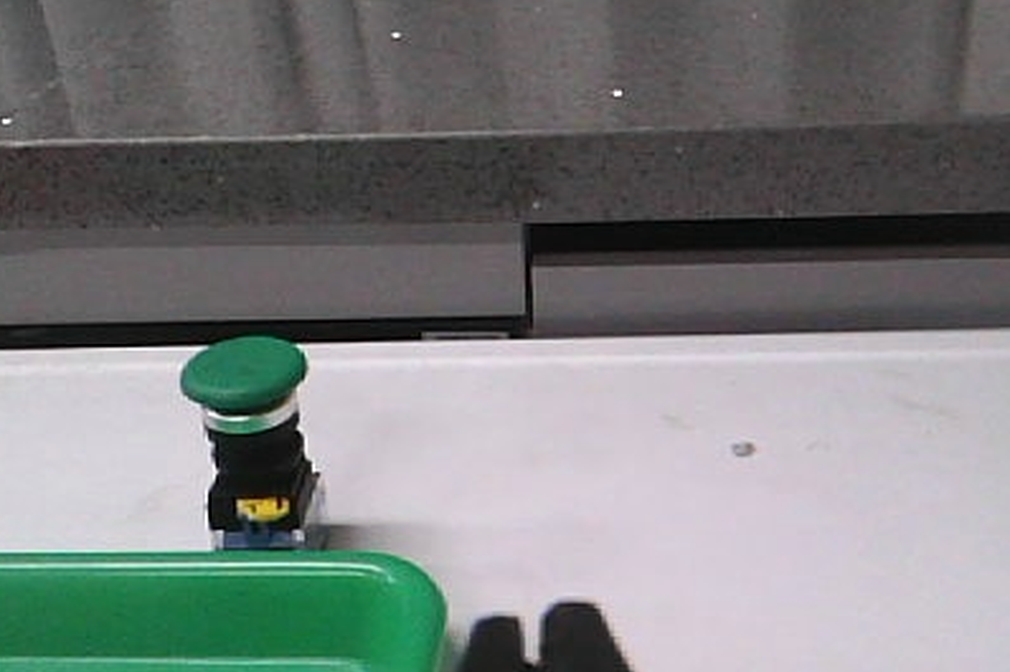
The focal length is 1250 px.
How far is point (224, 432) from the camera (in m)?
0.377
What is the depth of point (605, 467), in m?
0.460
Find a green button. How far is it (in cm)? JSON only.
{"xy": [242, 374], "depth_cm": 37.7}
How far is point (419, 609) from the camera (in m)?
0.358
